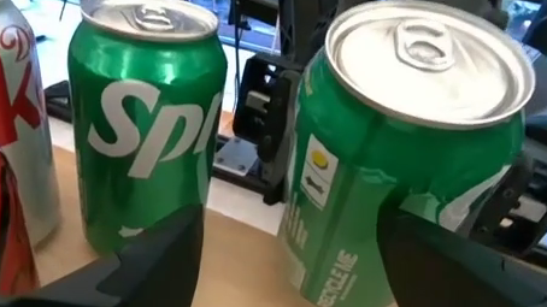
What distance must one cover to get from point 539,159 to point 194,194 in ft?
0.529

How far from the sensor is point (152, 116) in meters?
0.146

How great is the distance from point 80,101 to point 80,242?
0.090 metres

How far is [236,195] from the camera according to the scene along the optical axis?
48.1cm

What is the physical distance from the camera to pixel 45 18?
299.2cm

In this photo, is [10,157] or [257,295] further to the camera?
[257,295]

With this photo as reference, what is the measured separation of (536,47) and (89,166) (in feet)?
7.754

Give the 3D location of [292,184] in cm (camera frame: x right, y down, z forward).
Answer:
(0.6, 1.1, 13.7)

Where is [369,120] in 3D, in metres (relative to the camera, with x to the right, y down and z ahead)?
(0.024, -0.008, 0.101)

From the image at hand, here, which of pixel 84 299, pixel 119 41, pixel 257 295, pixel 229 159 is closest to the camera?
pixel 84 299

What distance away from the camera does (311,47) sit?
16.21 inches

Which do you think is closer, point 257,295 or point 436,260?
point 436,260

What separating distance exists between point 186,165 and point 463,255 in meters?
0.119

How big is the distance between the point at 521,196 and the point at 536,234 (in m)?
0.028

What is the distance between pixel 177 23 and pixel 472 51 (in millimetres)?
104

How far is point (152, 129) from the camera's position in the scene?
149 mm

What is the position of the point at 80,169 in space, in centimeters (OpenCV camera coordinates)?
(-8.8, 0.7, 17.1)

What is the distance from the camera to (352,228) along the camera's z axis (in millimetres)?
122

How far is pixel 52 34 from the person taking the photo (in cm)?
282.3

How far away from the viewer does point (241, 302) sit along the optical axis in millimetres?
193

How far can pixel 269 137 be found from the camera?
0.244m

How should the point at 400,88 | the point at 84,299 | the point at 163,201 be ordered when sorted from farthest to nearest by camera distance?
1. the point at 163,201
2. the point at 400,88
3. the point at 84,299

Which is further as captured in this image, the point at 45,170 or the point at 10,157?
the point at 45,170
